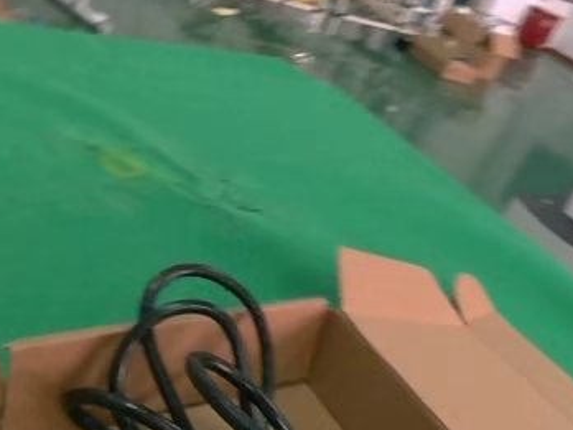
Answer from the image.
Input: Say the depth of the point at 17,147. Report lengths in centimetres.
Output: 48.9 centimetres
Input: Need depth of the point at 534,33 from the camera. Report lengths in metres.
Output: 6.271 metres
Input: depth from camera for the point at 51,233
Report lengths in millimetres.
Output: 419 millimetres
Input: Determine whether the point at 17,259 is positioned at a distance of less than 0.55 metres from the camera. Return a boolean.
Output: true
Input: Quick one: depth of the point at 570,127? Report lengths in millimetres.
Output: 4678 millimetres
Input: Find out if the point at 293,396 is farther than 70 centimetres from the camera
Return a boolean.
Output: false
